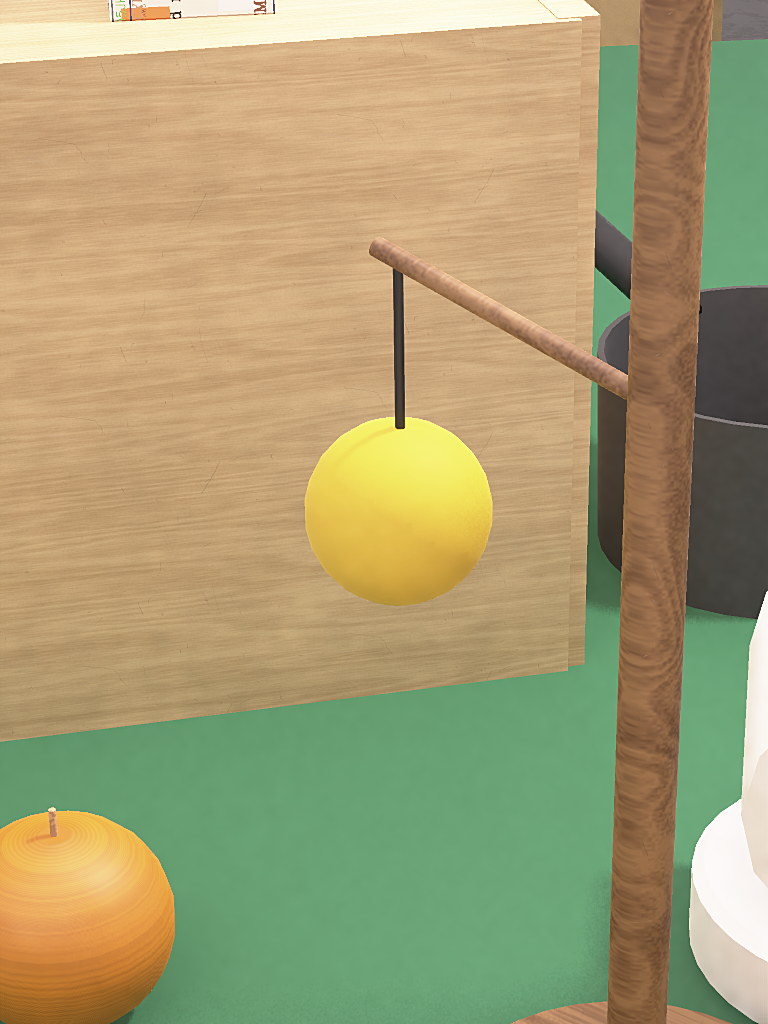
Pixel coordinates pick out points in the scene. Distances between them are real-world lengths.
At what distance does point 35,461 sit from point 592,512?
333mm

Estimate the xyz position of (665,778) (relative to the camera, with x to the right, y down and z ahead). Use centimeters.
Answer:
(8.1, 7.7, 70.0)

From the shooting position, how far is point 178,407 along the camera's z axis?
3.135 feet

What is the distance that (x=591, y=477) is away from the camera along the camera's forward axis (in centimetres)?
122.0

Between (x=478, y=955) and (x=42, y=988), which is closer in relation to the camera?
(x=42, y=988)

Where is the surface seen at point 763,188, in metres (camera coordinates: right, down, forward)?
(0.251, -0.214, 1.608)

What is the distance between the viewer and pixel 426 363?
3.184 ft

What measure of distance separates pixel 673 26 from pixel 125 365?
0.389 metres

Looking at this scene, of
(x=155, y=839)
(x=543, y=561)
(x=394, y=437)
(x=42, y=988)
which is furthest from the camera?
(x=543, y=561)

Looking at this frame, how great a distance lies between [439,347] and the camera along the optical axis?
0.969 metres

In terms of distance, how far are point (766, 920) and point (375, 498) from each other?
23.1 cm

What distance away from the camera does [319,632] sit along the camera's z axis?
101.4 cm

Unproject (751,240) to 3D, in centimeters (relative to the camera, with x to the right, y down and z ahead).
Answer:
(23.0, -17.0, 152.0)

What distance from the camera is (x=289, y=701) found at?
1.026 meters

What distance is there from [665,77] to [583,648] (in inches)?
18.68

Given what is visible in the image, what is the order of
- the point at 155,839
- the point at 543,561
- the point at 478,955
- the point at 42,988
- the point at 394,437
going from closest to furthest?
the point at 394,437
the point at 42,988
the point at 478,955
the point at 155,839
the point at 543,561

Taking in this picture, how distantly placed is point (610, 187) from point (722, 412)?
17.00 inches

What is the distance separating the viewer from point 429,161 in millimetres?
933

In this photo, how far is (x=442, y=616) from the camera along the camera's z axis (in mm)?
1023

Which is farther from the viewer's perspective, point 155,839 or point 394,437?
point 155,839

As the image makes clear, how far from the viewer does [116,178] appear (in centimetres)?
90.9

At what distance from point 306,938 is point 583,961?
0.100 meters
